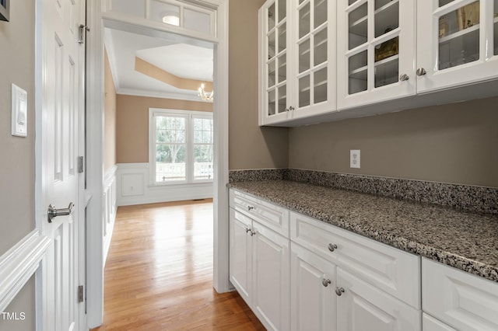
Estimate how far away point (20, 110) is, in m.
0.64
